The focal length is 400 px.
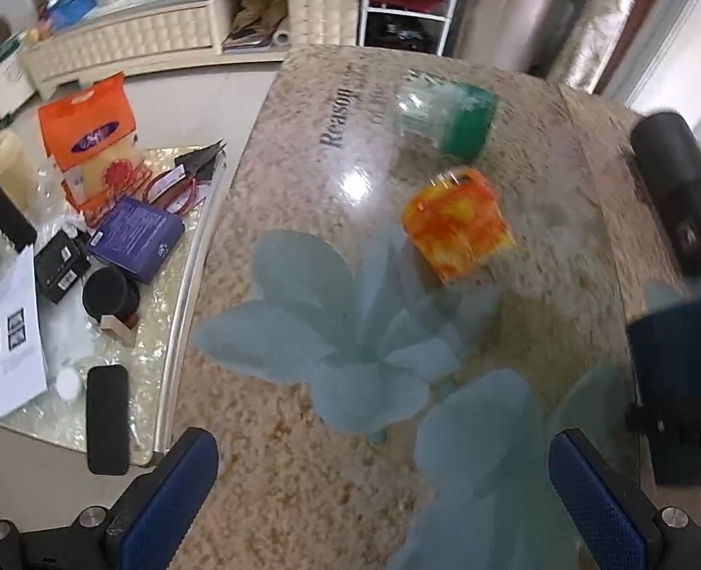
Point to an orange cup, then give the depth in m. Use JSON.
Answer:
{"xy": [458, 226], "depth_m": 0.236}

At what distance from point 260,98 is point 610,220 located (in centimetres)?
157.0

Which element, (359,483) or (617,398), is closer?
(359,483)

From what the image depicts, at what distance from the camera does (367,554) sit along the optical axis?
0.202 meters

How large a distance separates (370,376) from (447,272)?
0.085m

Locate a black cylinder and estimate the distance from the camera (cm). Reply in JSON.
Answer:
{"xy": [683, 192], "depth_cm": 28.0}

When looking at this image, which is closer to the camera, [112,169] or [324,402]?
[324,402]

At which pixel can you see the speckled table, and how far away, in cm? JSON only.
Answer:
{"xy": [282, 503], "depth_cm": 21.6}

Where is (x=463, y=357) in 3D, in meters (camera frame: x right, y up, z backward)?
(0.077, -0.049, -0.261)

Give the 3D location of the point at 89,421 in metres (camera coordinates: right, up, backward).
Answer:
(-0.418, -0.201, -0.499)

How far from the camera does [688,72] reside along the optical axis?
3.516 ft

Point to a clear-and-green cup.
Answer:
(450, 112)

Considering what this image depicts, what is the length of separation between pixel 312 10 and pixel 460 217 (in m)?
1.642

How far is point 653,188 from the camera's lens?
0.324 m

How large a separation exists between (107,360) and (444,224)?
22.47 inches

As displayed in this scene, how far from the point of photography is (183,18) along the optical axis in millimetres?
1371

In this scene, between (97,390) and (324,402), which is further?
(97,390)

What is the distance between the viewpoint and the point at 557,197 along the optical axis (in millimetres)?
331

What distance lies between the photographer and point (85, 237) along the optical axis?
62.2cm

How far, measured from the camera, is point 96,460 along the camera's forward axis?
0.474m

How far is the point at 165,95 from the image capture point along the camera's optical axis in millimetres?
1578
